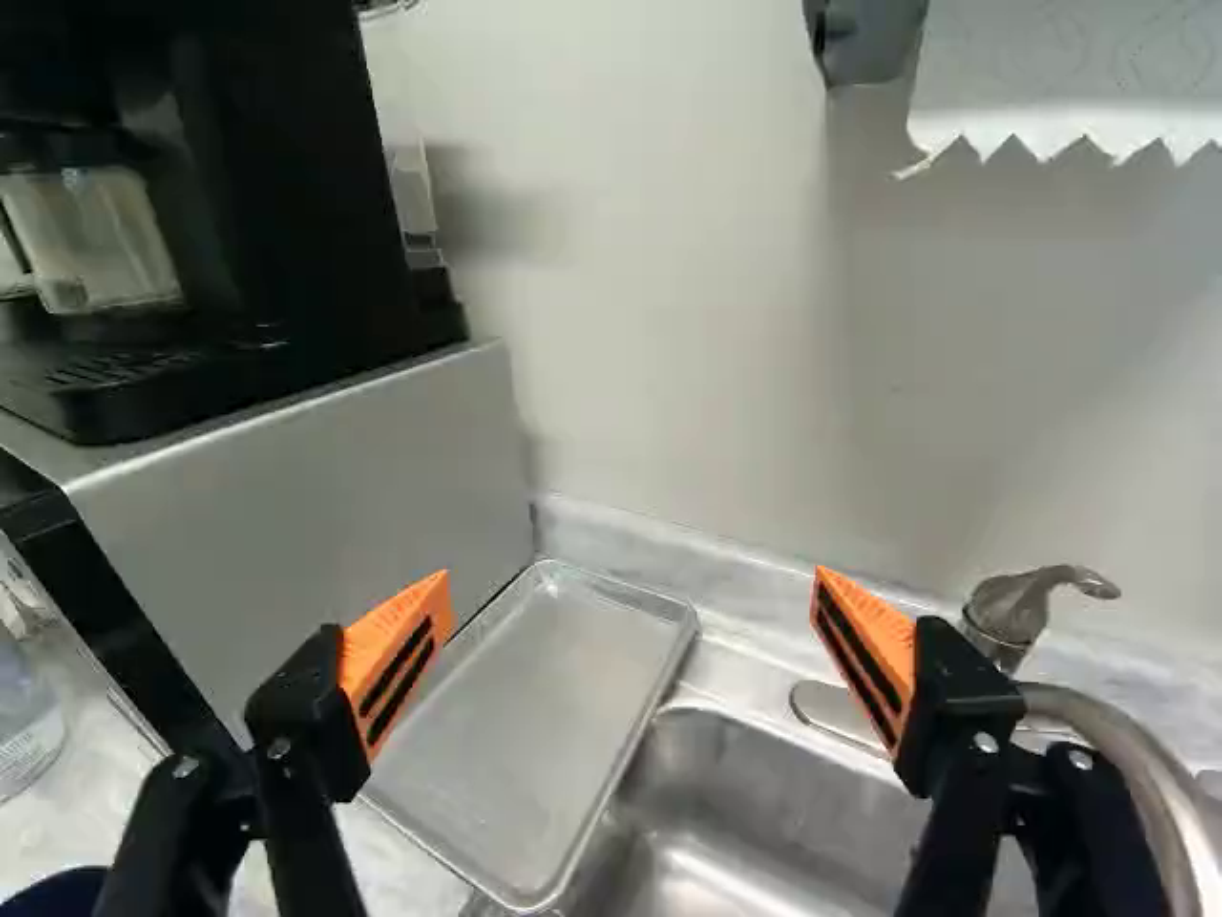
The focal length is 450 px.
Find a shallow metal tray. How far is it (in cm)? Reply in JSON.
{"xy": [499, 774], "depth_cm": 38.9}
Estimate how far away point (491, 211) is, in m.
0.484
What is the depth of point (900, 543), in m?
0.450
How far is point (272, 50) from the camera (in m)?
0.269
